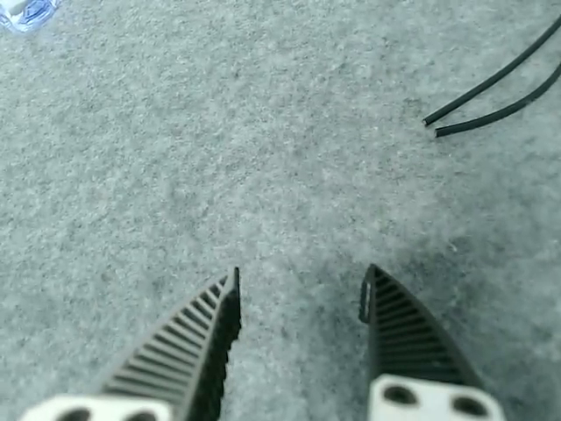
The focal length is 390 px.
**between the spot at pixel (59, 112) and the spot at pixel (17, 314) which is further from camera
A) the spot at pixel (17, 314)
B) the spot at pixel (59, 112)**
B) the spot at pixel (59, 112)

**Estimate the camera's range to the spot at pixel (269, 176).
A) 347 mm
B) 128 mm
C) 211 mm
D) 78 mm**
C) 211 mm

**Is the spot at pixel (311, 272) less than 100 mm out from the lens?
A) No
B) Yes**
A) No

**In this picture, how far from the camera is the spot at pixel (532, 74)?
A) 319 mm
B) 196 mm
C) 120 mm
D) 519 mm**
B) 196 mm

